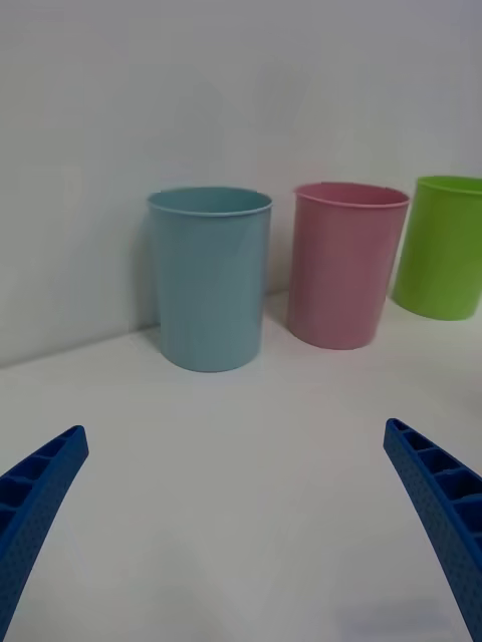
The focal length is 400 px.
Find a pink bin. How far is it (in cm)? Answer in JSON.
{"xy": [343, 251], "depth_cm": 53.3}
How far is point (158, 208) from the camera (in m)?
0.457
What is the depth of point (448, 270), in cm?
66.3
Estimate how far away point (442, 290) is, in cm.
68.1
